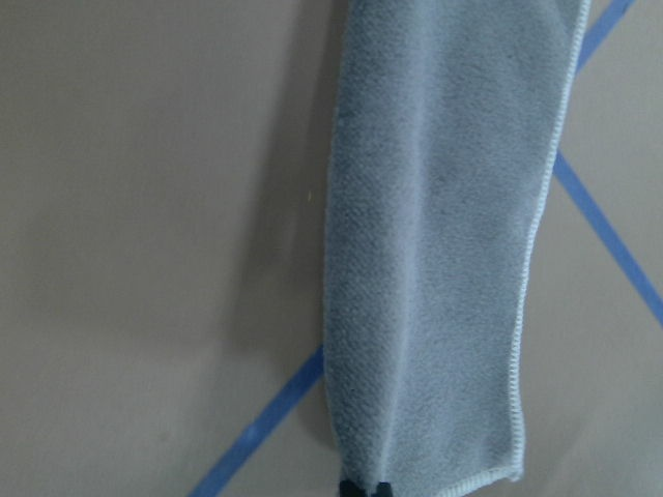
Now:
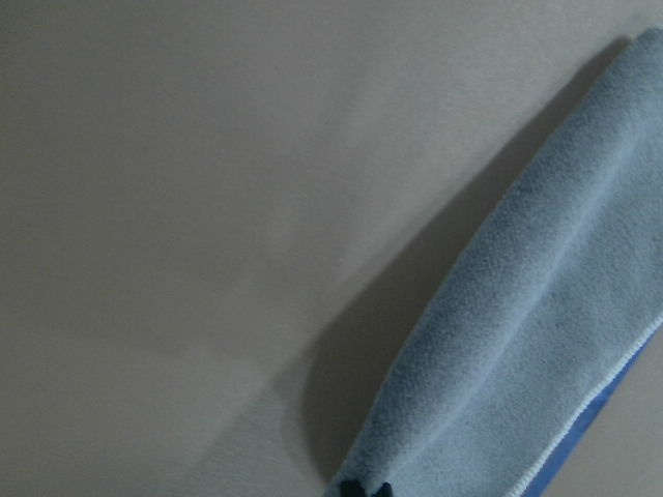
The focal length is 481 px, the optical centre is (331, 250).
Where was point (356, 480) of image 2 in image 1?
moved
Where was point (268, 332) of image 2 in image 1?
out of view
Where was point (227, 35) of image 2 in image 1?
out of view
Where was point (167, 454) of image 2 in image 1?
out of view
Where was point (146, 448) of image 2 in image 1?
out of view
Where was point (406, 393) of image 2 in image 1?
moved
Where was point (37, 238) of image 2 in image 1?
out of view
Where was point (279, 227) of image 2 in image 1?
out of view
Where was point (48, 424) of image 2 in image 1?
out of view
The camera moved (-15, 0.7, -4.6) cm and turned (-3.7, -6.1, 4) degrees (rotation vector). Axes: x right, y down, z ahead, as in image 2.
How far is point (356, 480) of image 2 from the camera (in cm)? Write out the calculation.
In image 1: it moved, so can't triangulate
Depth ≈ 16.7 cm
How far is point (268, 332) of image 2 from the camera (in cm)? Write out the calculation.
In image 1: out of view, so can't triangulate
Depth ≈ 19.0 cm
